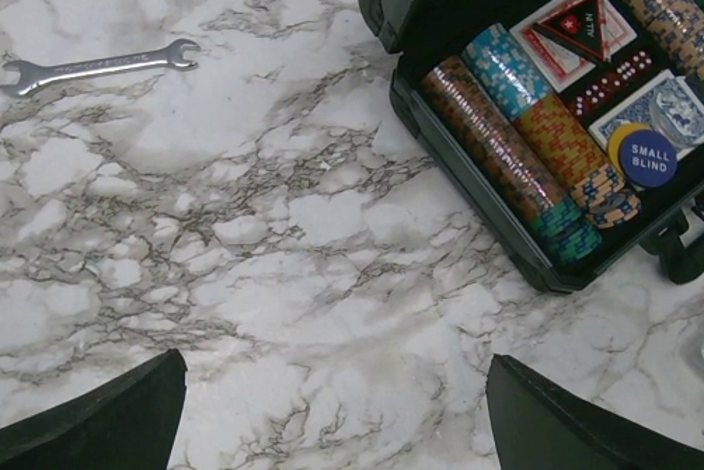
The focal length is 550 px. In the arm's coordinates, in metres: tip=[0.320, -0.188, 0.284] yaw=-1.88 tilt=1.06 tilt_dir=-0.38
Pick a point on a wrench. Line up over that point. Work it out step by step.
Wrench: pixel (35, 76)
Going straight down, the gripper lands at: (308, 389)
Error right in the image: about -0.214 m
Error up in the image: about 0.238 m
Image right, in the arm's axes = (cos(yaw), sin(yaw)) = (cos(-1.88), sin(-1.88)) = (-0.304, -0.953)
Image up, in the arm's axes = (-sin(yaw), cos(yaw)) = (0.953, -0.304)
Move = error right * image right + error up * image up = -0.214 * (-0.304, -0.953) + 0.238 * (0.953, -0.304) = (0.292, 0.132) m
New position = tip + move = (0.320, -0.188) + (0.292, 0.132) = (0.612, -0.056) m
Length of the move = sqrt(0.292^2 + 0.132^2) = 0.320 m
Lined up before moving (within 0.02 m)? 0.320 >= 0.02, so no
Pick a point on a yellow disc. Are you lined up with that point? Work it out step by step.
Yellow disc: pixel (630, 128)
Going straight down, the gripper lands at: (308, 389)
Error right in the image: about 0.250 m
Error up in the image: about 0.201 m
Image right, in the arm's axes = (cos(yaw), sin(yaw)) = (cos(-1.88), sin(-1.88)) = (-0.304, -0.953)
Image up, in the arm's axes = (-sin(yaw), cos(yaw)) = (0.953, -0.304)
Move = error right * image right + error up * image up = 0.250 * (-0.304, -0.953) + 0.201 * (0.953, -0.304) = (0.116, -0.299) m
New position = tip + move = (0.320, -0.188) + (0.116, -0.299) = (0.436, -0.487) m
Length of the move = sqrt(0.116^2 + (-0.299)^2) = 0.321 m
Lined up (within 0.02 m)? 0.321 >= 0.02, so no
